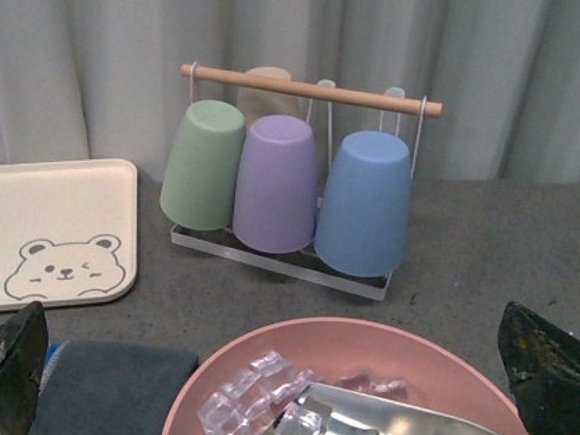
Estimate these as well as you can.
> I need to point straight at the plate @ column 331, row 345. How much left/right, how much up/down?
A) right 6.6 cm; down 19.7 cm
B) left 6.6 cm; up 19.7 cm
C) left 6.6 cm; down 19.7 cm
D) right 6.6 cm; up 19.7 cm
A)
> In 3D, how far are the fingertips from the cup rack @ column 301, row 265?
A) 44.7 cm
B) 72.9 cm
A)
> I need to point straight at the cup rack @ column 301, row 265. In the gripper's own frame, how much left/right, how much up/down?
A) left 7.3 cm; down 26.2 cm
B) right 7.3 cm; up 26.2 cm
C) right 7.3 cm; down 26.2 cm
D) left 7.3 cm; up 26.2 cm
C)
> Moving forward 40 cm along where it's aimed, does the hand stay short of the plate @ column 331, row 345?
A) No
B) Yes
A)
